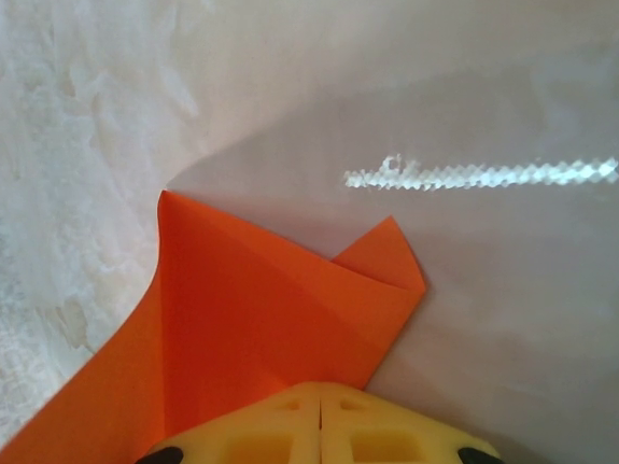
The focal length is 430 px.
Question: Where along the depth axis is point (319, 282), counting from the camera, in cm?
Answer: 8.4 cm

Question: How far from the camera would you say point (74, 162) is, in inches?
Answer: 6.1 in

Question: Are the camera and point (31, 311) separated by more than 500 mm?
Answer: no

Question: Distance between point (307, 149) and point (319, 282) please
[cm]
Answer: 2.6 cm

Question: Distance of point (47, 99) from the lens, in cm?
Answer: 15.9 cm

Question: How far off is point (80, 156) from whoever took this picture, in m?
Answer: 0.151 m

